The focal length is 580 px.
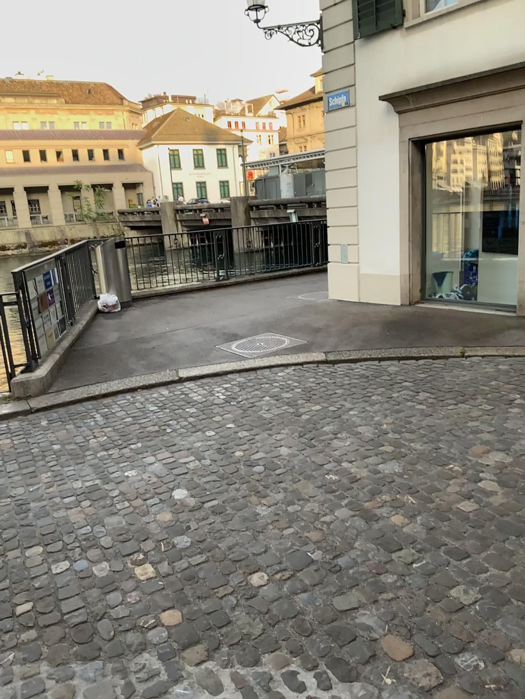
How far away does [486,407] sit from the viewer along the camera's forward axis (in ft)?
13.8

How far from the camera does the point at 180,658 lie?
2096 mm

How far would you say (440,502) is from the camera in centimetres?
295

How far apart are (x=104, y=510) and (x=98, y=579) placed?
2.27 feet

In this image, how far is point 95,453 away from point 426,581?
2.61 m

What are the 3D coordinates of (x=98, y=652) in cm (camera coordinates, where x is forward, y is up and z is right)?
(216, -113, -61)

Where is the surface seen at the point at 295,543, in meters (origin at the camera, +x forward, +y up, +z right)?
(2.73, -0.92, 0.15)

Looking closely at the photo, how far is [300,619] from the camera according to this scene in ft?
7.27

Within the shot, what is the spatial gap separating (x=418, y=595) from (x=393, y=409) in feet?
7.19

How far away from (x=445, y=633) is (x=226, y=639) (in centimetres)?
79

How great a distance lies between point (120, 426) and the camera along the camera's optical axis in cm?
471

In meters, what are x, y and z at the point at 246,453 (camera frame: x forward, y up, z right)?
(3.87, -0.70, -0.12)

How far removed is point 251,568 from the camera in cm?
257

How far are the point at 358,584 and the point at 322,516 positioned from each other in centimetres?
58

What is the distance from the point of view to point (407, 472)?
10.9 feet

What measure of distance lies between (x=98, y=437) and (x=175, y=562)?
2.03 meters

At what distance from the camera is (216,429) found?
4.40 metres

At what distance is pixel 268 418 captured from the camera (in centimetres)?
448
